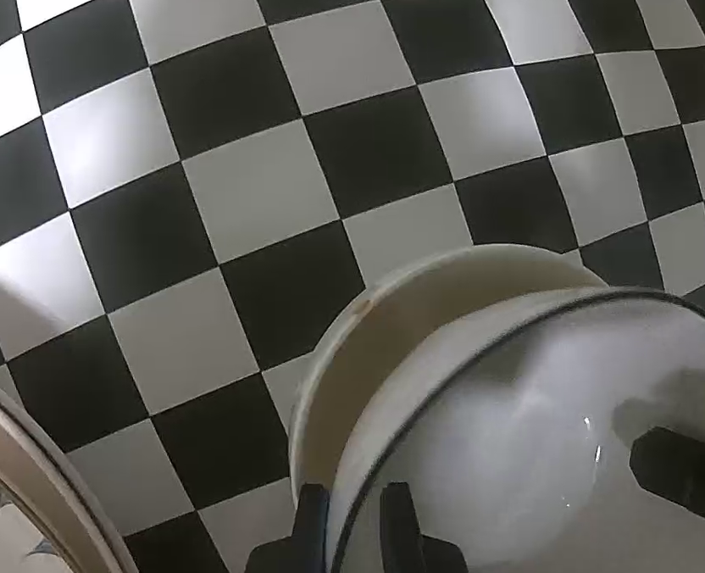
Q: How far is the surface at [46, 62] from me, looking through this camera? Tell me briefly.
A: Somewhere near 0.157 m.
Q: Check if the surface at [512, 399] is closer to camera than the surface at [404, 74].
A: Yes.
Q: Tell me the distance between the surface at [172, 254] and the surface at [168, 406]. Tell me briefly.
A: My estimate is 0.053 m.
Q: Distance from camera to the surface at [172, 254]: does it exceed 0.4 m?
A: No.
